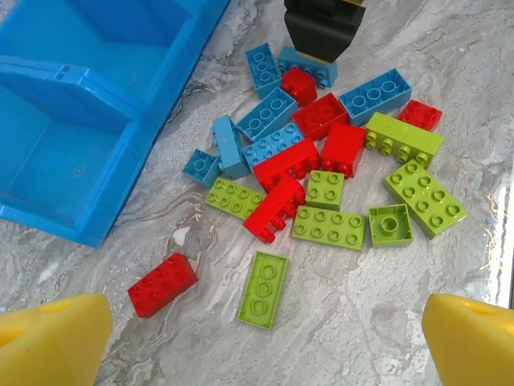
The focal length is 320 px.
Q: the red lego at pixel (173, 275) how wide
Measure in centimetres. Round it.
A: 3 centimetres.
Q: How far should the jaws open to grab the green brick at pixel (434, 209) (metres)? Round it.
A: 0.03 metres.
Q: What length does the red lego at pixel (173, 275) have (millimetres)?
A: 65 millimetres.
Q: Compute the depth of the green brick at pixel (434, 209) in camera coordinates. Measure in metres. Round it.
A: 0.26 metres.
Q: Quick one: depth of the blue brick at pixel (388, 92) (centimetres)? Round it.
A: 31 centimetres.
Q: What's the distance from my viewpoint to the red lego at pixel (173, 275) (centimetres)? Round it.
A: 30 centimetres.
